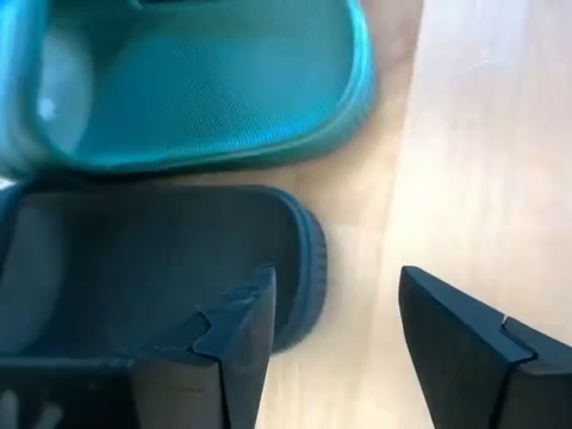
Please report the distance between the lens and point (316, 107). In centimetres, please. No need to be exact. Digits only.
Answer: 17
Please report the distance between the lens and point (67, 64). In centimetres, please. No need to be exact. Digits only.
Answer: 22
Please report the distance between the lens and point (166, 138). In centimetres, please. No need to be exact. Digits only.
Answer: 20
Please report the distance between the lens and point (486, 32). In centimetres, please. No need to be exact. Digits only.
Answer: 15
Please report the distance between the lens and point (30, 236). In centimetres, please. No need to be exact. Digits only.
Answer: 19
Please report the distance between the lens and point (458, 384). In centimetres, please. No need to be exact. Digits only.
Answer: 7
